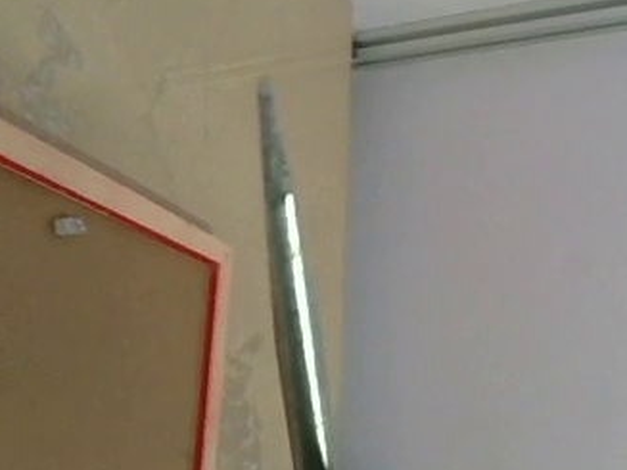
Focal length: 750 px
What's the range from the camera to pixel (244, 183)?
Roughly 0.543 meters.
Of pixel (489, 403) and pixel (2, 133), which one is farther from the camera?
Pixel (489, 403) is further away.
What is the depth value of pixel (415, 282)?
It's roughly 0.743 meters from the lens.
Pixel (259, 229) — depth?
Its depth is about 0.560 meters.
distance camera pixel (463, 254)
The depth is 0.732 meters.
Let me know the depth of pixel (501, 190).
About 0.732 meters.
